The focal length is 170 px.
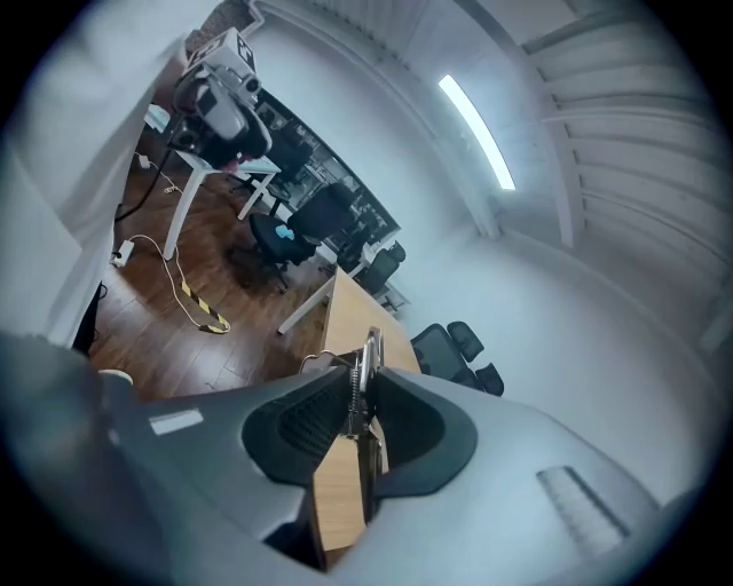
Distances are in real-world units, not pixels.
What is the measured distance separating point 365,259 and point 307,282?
0.64 m

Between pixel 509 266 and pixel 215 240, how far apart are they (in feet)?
9.04

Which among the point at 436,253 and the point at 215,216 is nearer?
the point at 215,216

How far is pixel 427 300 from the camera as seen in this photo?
7.027 ft

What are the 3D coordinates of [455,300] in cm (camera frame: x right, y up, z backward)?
(101.9, -12.0, -184.7)

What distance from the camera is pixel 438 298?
2043 millimetres

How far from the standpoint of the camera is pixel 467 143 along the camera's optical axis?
4.015ft

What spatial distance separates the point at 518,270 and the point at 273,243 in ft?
7.27

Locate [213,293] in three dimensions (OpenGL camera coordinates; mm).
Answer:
(-930, -22, -844)

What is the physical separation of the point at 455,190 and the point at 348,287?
231.7cm

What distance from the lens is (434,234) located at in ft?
7.84

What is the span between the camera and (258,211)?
176.8cm

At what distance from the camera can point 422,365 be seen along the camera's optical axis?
114.9 centimetres

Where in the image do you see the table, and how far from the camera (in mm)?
[348, 326], 677 mm

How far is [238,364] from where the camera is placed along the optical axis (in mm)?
740

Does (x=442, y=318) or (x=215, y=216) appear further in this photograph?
(x=442, y=318)

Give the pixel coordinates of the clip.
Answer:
[367,383]

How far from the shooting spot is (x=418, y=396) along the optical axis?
0.07m

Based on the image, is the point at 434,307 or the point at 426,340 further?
the point at 434,307
